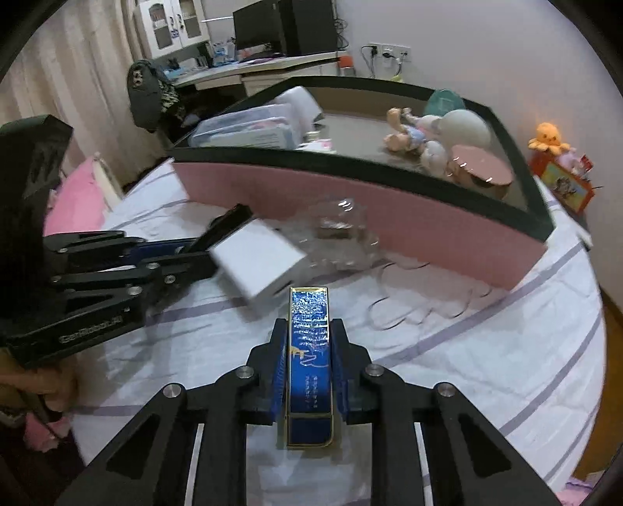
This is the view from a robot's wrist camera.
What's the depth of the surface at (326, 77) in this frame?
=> It's roughly 10.1 inches from the lens.
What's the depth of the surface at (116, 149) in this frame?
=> It's roughly 61.2 inches from the lens.
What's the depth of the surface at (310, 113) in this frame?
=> It's roughly 8.8 inches from the lens.
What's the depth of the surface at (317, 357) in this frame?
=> It's roughly 3.8 inches from the lens.
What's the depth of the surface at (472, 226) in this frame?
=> It's roughly 4.0 inches from the lens.
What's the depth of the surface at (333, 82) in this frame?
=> It's roughly 10.1 inches from the lens.
